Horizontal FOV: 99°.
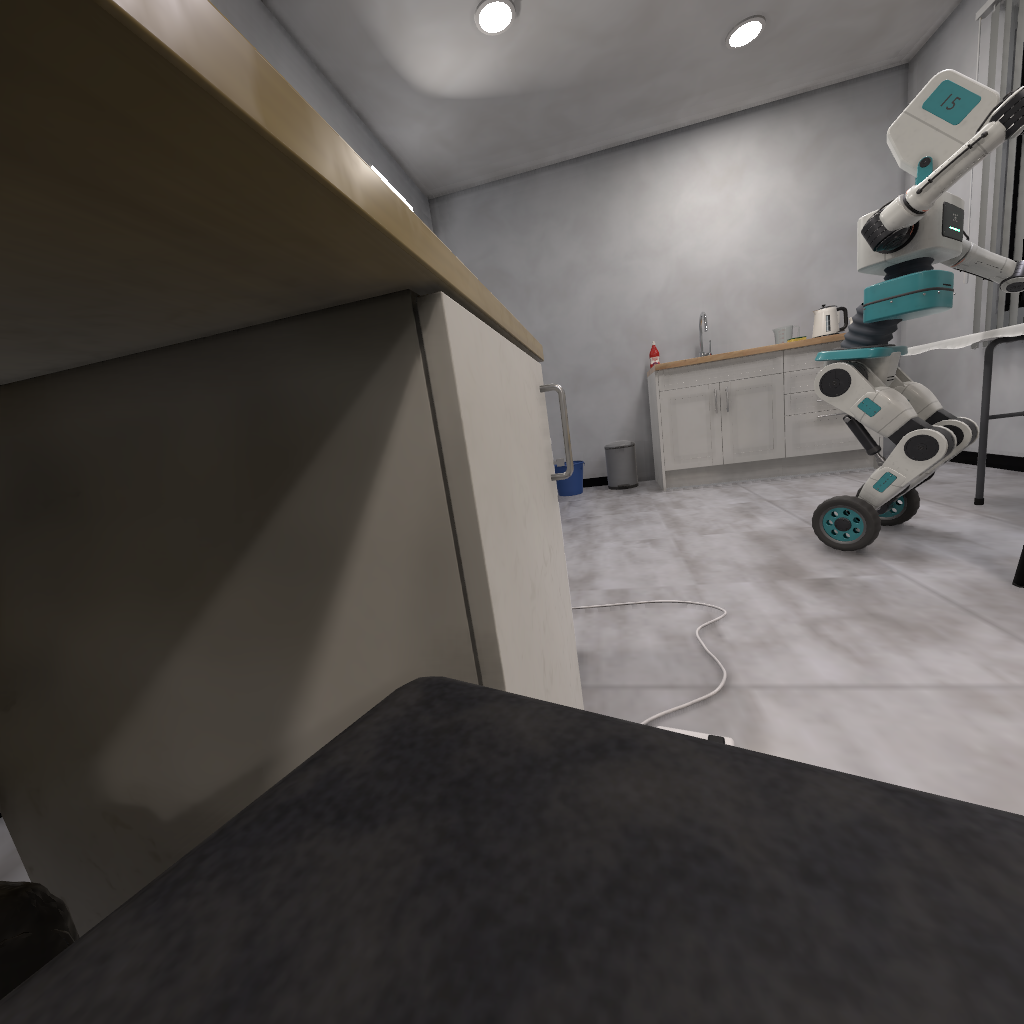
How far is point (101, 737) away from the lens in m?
0.422

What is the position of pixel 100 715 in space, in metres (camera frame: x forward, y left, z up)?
(0.415, 0.394, -0.195)

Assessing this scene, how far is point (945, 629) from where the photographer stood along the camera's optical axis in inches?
41.77

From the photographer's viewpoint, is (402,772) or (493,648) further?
(493,648)

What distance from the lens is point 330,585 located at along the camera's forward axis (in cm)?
32.7

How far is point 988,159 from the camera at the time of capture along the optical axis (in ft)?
7.508

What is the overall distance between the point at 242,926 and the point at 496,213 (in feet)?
14.192

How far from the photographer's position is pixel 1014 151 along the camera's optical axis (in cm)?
214.4

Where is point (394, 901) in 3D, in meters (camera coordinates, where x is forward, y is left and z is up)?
(0.130, 0.035, -0.117)

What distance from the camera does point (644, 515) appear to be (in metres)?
2.604

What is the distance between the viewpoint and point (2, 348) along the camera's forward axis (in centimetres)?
26.8

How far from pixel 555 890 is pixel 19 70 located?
243 millimetres

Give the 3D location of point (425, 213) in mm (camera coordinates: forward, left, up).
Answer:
(3585, 715, 2469)

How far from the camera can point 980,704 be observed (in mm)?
816

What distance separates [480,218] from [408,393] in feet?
13.469

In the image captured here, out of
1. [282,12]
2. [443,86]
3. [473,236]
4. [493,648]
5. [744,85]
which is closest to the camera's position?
[493,648]

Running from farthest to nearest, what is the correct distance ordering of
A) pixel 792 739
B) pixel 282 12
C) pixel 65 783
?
1. pixel 282 12
2. pixel 792 739
3. pixel 65 783

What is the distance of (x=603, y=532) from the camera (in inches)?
93.10

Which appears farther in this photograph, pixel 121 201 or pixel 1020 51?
pixel 1020 51

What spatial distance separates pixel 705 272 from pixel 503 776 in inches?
159.41

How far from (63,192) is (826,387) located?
1.963 m

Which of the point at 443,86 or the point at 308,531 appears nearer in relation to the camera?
the point at 308,531

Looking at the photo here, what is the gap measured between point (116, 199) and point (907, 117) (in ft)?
7.066
